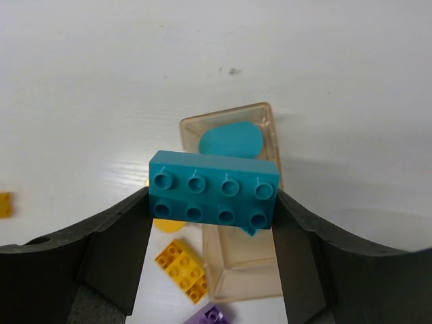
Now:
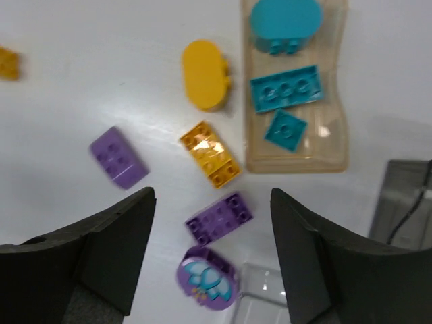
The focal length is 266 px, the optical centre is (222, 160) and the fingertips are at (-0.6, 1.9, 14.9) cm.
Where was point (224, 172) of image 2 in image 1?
[199, 287]
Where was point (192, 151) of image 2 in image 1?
[167, 270]
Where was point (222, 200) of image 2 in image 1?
[202, 314]
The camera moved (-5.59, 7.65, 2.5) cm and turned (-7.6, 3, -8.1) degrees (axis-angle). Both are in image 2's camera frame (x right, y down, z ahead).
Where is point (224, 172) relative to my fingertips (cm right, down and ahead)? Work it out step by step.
Same point in image 1: (199, 287)
Lens distortion: small
Without the rotation = (199, 287) rotated by (7.6, -3, 8.1) degrees = (172, 242)
Parallax in y = 242 - 172 = 70 px
Pixels from centre = 242 - 160 = 82 px
Depth = (focal length * move down - pixels from centre * move ahead) / parallax = (266 * 7.65 - 82 * 2.5) / 70 = (2034.9 - 205) / 70 = 1829.9 / 70 = 26.1 cm
Right of the camera = (x - centre x) * depth / focal length = (224 - 222) * 26.1 / 266 = 0.2 cm
Down from the camera = (y - centre y) * depth / focal length = (172 - 160) * 26.1 / 266 = 1.2 cm
Offset = (right, down, depth) - fingertips = (0.2, 1.2, 26.1) - (-0.6, 1.9, 14.9) = (0.8, -0.7, 11.2) cm
Between the fingers? no
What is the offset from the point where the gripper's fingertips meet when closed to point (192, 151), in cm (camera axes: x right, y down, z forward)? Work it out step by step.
Same point in image 1: (167, 270)
Lens distortion: small
Without the rotation = (167, 270) rotated by (7.6, -3, 8.1) degrees = (143, 222)
Parallax in y = 222 - 151 = 71 px
Pixels from centre = 222 - 160 = 62 px
Depth = (focal length * move down - pixels from centre * move ahead) / parallax = (266 * 7.65 - 62 * 2.5) / 71 = (2034.9 - 155) / 71 = 1879.9 / 71 = 26.5 cm
Right of the camera = (x - centre x) * depth / focal length = (192 - 222) * 26.5 / 266 = -3.0 cm
Down from the camera = (y - centre y) * depth / focal length = (151 - 160) * 26.5 / 266 = -0.9 cm
Offset = (right, down, depth) - fingertips = (-3.0, -0.9, 26.5) - (-0.6, 1.9, 14.9) = (-2.4, -2.8, 11.6) cm
Between the fingers? no
